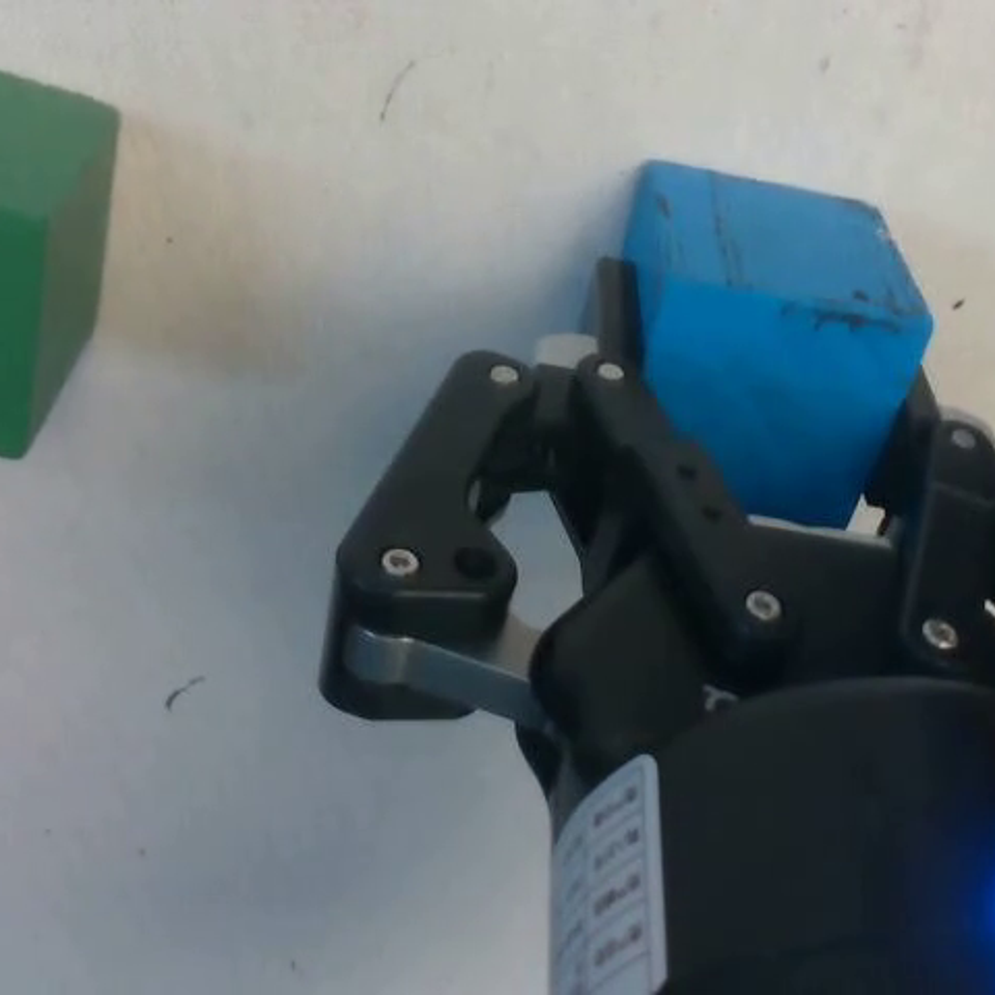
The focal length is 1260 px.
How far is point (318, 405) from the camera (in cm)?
28.0
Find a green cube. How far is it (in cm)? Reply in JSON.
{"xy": [21, 154], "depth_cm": 21.2}
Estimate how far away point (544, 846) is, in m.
0.38
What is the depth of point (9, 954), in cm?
39.8
